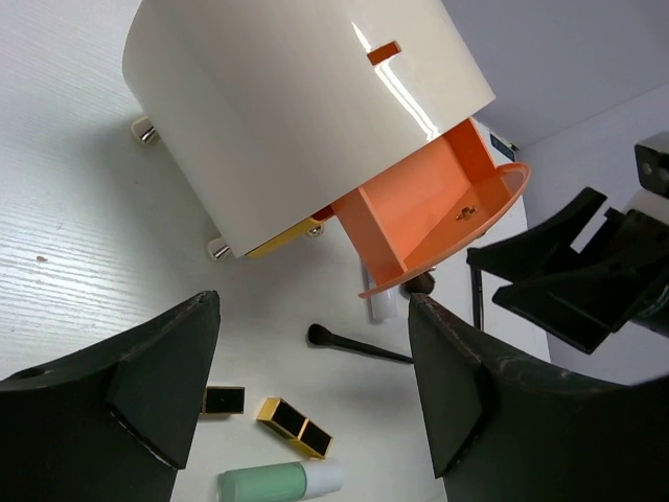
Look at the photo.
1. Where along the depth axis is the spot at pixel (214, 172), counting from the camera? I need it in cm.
28.3
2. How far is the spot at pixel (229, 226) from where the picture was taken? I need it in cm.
30.6
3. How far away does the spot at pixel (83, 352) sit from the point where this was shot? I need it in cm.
9.0
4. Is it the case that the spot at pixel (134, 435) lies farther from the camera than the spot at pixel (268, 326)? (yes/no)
no
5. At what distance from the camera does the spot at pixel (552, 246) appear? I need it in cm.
34.5
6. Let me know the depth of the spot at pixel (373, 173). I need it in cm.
23.1
